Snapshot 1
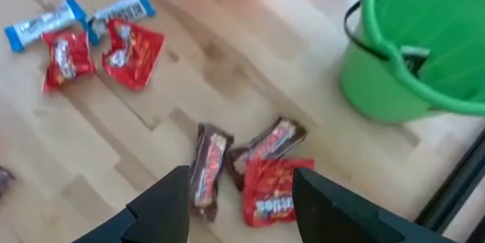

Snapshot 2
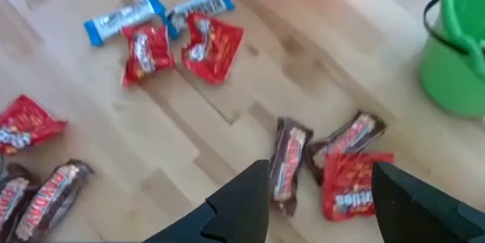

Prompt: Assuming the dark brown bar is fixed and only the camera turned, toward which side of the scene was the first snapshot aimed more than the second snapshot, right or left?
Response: Right

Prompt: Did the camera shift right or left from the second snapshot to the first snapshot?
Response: Right

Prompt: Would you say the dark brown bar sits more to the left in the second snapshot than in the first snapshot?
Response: No

